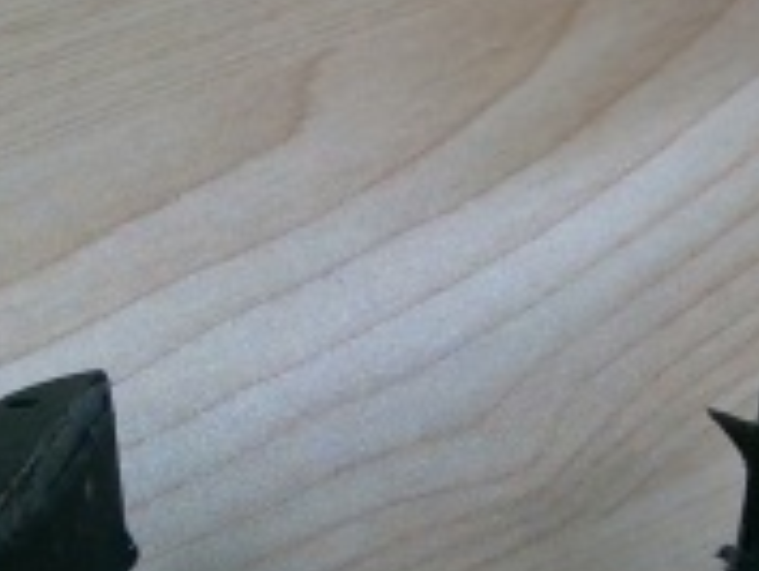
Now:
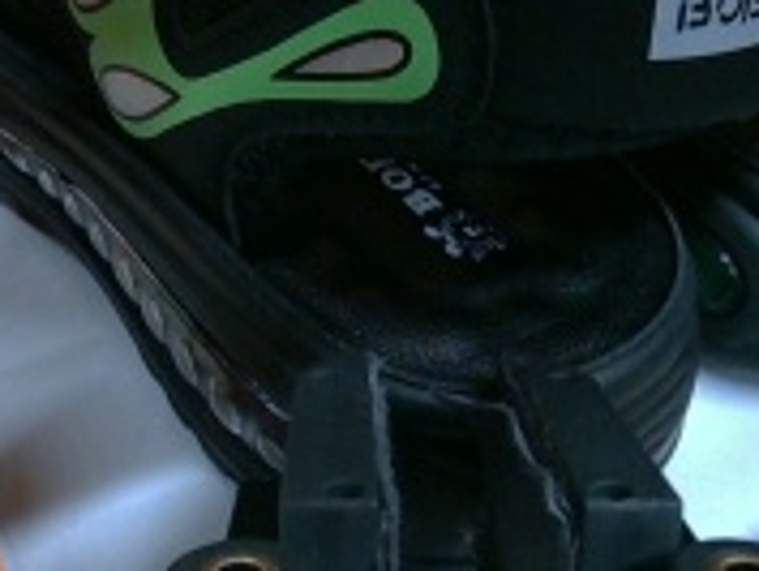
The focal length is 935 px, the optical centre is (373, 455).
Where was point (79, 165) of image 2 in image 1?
out of view
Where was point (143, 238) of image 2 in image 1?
out of view
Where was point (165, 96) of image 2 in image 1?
out of view
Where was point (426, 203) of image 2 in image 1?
out of view
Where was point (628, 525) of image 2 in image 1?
on the gripper
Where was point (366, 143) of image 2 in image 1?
out of view
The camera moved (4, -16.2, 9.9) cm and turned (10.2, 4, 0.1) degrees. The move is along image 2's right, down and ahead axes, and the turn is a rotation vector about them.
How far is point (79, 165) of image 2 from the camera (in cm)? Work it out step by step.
Match in image 1: out of view, so can't triangulate
Depth ≈ 11.9 cm
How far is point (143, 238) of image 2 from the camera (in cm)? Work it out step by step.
Match in image 1: out of view, so can't triangulate
Depth ≈ 11.3 cm
